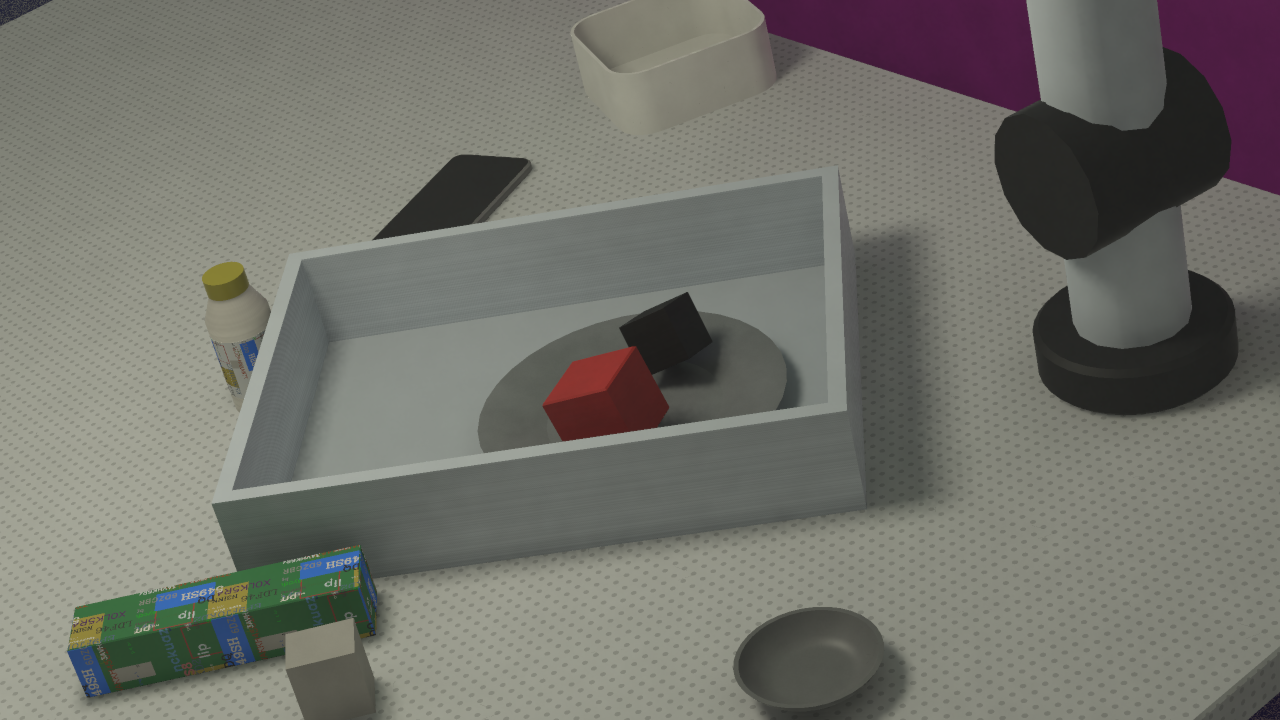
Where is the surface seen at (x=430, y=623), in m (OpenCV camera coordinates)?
(-0.128, 0.162, 1.556)

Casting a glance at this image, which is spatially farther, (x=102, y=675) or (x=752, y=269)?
(x=752, y=269)

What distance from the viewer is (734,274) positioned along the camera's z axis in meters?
1.809

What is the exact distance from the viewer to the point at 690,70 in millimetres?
2013

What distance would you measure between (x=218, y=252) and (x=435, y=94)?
264mm

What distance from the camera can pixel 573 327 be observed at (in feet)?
5.915

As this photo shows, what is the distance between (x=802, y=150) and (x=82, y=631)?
2.277ft

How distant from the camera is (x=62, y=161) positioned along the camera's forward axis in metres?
2.217

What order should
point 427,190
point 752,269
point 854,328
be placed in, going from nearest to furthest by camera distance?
point 854,328, point 752,269, point 427,190

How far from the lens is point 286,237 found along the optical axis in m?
2.013

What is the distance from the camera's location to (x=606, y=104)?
6.746ft

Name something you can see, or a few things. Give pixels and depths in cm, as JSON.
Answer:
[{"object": "bottle", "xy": [235, 324], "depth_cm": 175.9}]

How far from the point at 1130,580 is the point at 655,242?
1.594 ft

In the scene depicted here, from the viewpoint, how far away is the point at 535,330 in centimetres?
181.0

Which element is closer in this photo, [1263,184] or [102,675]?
[102,675]

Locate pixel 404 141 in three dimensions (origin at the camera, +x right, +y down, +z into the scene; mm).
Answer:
(-196, -182, 2110)

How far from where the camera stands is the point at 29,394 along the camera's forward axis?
1892 millimetres

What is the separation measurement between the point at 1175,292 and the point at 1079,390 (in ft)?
0.277
